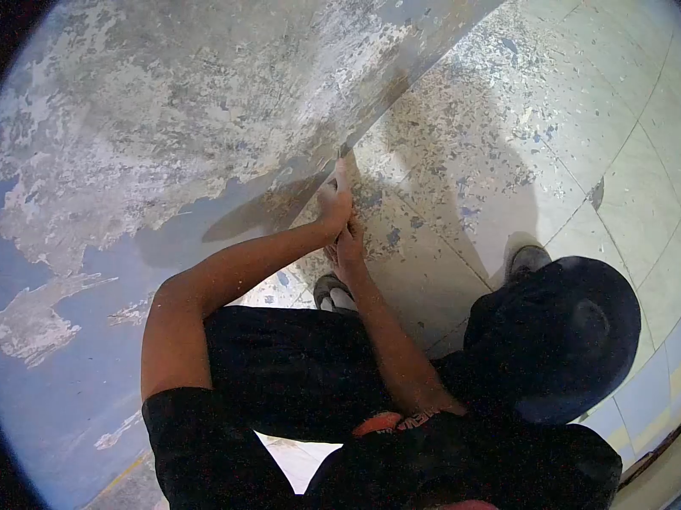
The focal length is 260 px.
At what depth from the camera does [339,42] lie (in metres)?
0.231

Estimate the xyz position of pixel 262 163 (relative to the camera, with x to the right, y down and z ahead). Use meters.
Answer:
(-0.110, -0.126, 0.337)

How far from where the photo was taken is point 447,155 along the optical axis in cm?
45.1

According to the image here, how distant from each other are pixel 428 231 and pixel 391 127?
224 mm

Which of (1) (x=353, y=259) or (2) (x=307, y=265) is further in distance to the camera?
(2) (x=307, y=265)

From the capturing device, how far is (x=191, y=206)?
28.1cm

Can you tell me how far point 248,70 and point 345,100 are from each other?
7.81 inches

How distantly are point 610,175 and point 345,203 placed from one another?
58.7 centimetres

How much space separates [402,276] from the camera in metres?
0.533

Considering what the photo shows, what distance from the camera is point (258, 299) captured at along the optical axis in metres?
0.693

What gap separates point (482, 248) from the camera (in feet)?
1.513

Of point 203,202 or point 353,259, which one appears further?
point 353,259

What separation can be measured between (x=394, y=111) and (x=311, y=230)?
31.6 centimetres

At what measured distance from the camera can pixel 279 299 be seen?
663 millimetres

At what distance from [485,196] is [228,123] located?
1.478 feet

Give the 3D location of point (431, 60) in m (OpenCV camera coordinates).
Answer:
(0.168, -0.391, 0.390)

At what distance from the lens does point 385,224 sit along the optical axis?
1.724ft

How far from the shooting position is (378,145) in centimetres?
49.7

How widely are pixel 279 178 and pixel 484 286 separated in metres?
0.441

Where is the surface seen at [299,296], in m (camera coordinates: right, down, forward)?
(-0.102, 0.103, 0.640)

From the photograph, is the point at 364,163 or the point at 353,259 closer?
the point at 353,259
